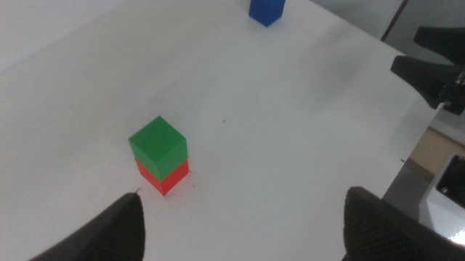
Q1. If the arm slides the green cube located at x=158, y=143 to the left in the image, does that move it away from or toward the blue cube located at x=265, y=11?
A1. away from

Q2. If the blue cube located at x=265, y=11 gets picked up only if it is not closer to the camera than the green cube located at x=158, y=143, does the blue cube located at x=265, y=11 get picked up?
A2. yes

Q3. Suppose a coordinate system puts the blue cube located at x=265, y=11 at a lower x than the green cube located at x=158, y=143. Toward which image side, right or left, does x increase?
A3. left

